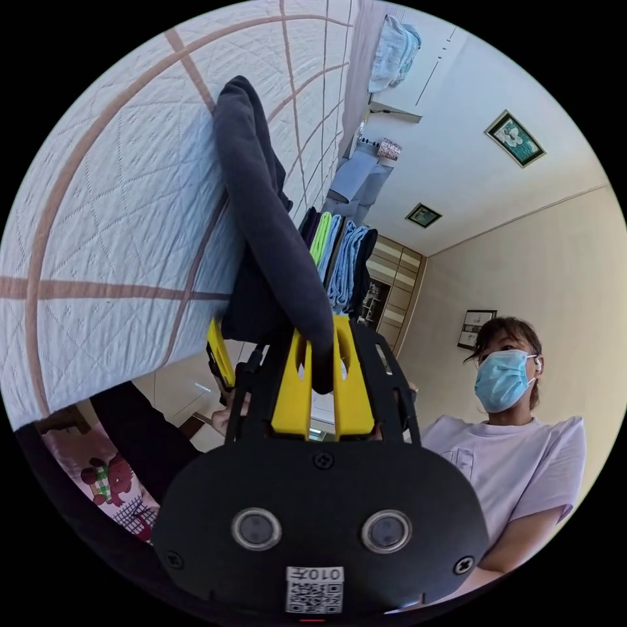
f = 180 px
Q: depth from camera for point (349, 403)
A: About 7.0 cm.
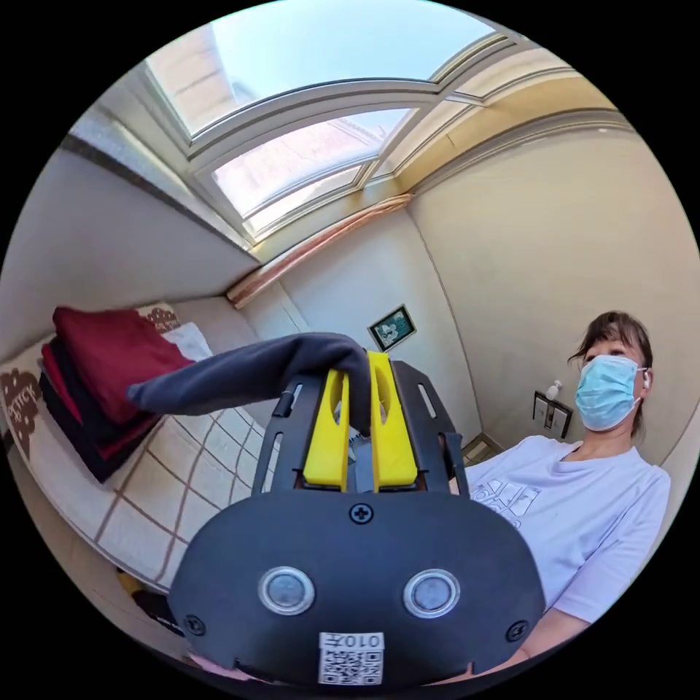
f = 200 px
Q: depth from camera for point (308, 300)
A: About 177.5 cm.
